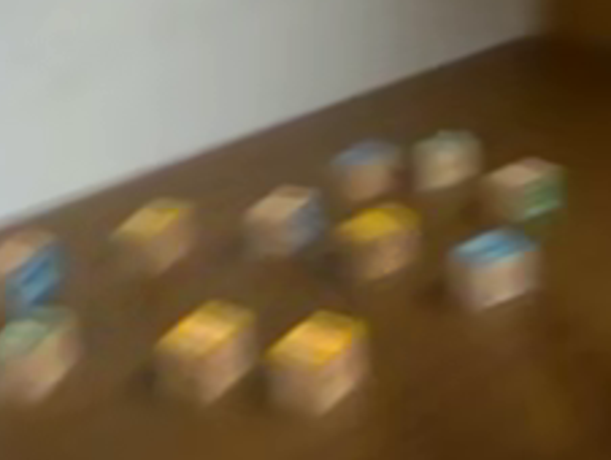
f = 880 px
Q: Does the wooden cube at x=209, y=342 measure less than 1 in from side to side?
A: No
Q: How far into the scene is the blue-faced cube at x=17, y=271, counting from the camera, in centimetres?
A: 54.7
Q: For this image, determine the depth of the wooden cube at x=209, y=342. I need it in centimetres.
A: 45.2
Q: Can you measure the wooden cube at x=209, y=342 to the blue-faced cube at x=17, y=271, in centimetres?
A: 16.7
